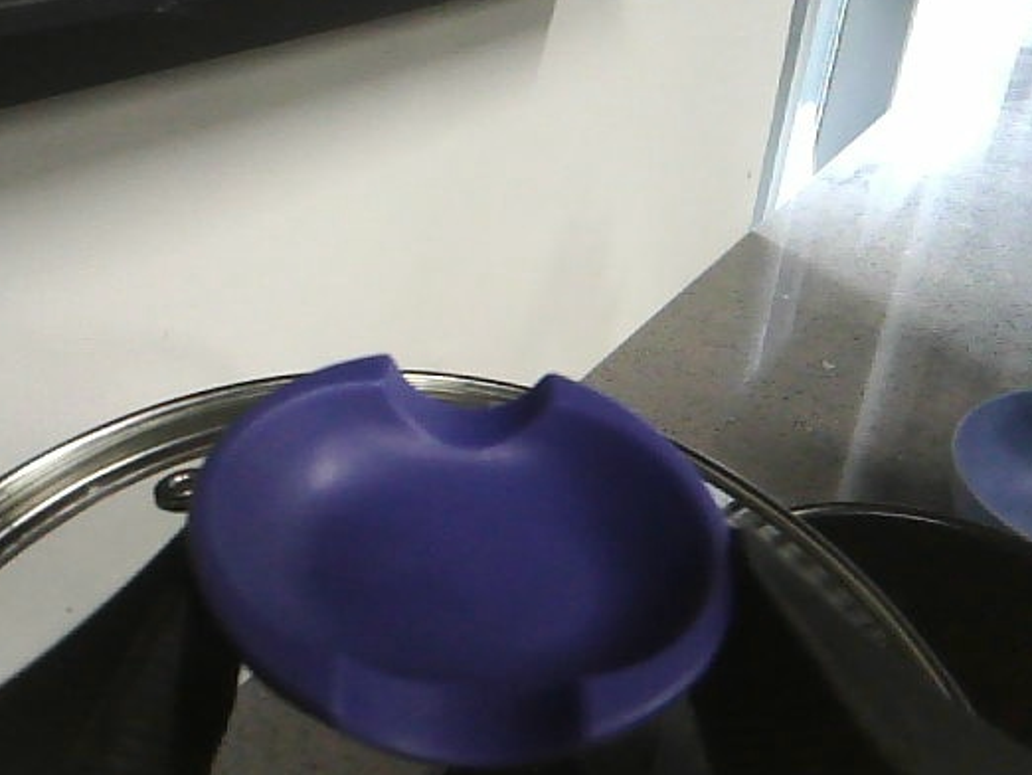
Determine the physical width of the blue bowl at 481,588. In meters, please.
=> 0.056 m
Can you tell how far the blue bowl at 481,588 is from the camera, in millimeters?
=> 109 mm
